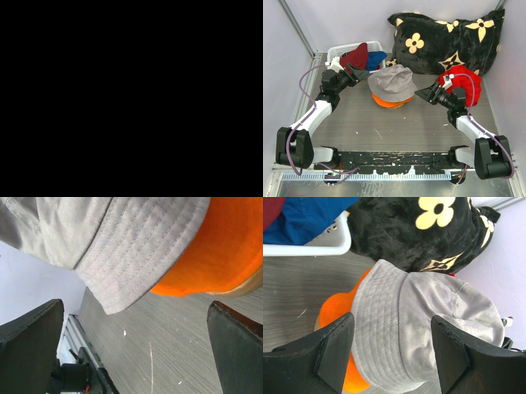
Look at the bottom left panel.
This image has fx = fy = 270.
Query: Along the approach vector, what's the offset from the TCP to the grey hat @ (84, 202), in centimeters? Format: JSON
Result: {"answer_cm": 5.2}
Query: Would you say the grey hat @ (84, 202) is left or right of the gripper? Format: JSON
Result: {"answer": "left"}
